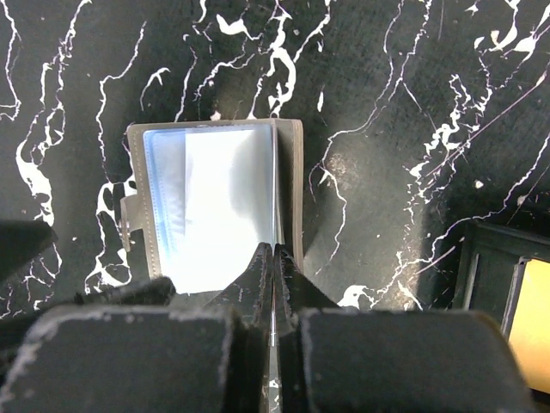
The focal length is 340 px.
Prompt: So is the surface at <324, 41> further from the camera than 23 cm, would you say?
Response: No

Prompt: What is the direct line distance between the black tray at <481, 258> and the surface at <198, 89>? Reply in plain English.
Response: Straight-line distance, the black tray at <481, 258> to the surface at <198, 89>: 17.4 cm.

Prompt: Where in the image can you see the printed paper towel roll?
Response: The camera can't see the printed paper towel roll from here.

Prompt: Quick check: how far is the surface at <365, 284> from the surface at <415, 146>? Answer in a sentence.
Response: The segment joining the surface at <365, 284> and the surface at <415, 146> has a length of 8.9 cm.

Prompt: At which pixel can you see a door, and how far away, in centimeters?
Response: I don't see a door.

